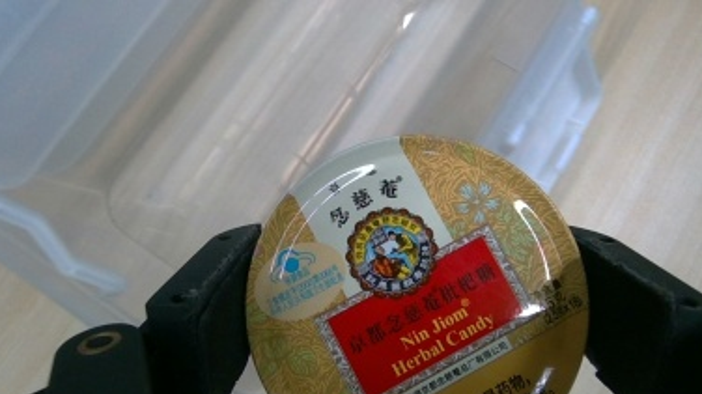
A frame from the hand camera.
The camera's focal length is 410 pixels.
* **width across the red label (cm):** 1.4
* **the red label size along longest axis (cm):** 3.4
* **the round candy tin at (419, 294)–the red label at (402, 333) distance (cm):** 0.8
